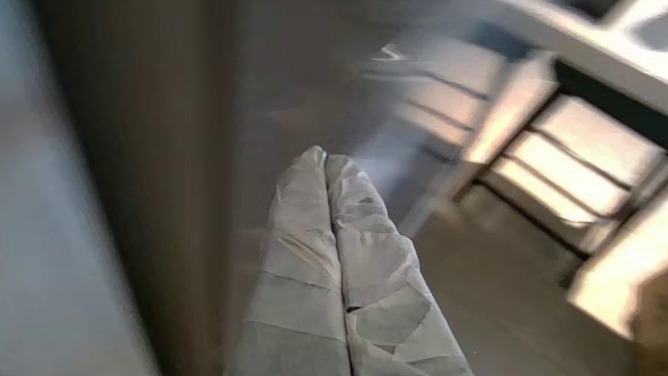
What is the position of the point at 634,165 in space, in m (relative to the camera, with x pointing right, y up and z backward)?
(1.010, 0.076, -1.789)

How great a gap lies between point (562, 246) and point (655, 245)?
0.295 metres

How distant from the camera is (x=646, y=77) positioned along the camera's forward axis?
0.616 metres

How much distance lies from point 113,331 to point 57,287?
8.4 cm

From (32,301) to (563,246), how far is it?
5.051 ft

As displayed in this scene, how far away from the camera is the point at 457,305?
1351 millimetres

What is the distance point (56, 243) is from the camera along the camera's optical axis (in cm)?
19.6

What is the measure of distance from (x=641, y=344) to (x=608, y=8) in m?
1.082

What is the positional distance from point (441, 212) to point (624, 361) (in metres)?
0.596

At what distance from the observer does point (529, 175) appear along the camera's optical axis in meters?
1.644

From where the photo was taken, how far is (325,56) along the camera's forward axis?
33.2cm

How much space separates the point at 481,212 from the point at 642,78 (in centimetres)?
93.1

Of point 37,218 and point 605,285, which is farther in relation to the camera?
point 605,285

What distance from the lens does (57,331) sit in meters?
0.226

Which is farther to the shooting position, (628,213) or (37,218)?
(628,213)

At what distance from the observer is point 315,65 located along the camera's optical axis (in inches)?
12.79

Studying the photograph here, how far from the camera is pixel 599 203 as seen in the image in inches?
64.37

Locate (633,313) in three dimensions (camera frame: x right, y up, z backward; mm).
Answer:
(811, -344, -1431)

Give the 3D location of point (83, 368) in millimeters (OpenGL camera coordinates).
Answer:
(-143, -103, -266)

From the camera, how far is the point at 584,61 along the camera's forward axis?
25.00 inches
